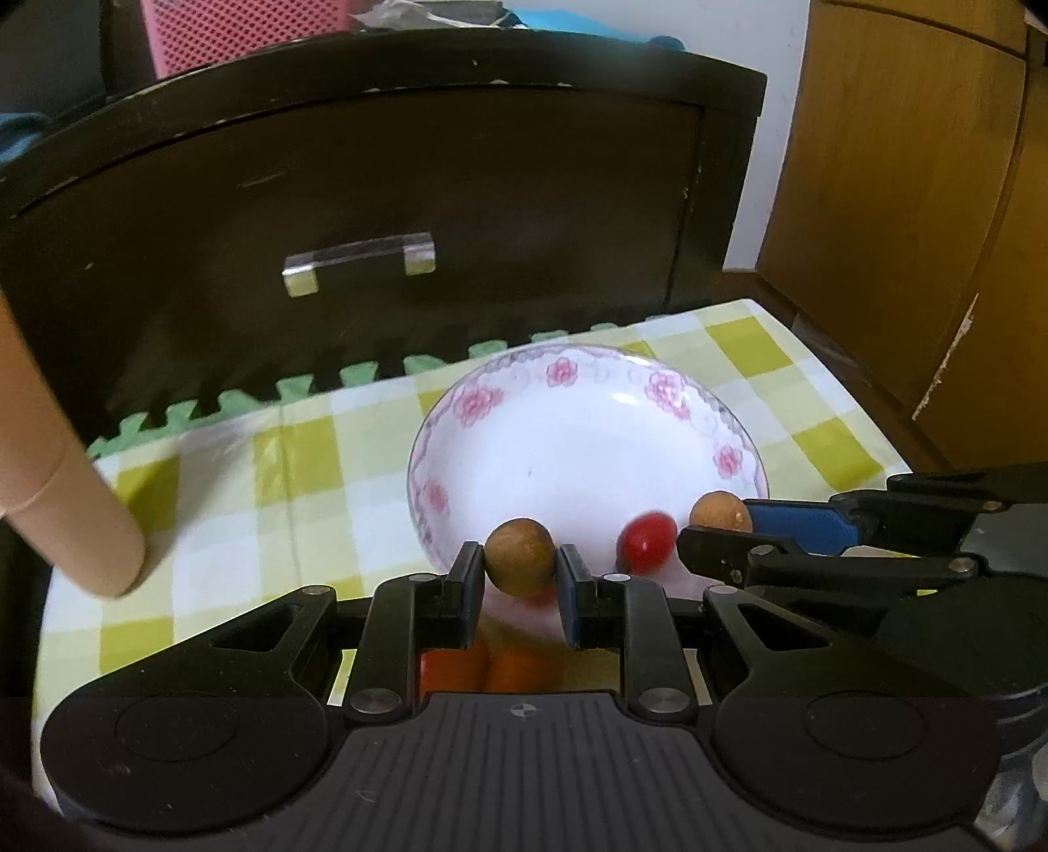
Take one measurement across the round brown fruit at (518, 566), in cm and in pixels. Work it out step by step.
True span: about 2.5 cm
Endpoints: (517, 599), (521, 518)
Apparent span = sqrt((521 - 517)^2 + (599 - 518)^2) = 81 px
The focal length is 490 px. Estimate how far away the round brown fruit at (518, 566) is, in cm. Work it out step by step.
Distance from the camera = focal length * true span / apparent span = 490 * 2.5 / 81 = 15.1 cm
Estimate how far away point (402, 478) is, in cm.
27.0
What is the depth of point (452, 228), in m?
0.280
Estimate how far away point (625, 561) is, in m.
0.218
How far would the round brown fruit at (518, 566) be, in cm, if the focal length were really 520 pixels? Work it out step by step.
Distance from the camera = focal length * true span / apparent span = 520 * 2.5 / 81 = 16.0 cm
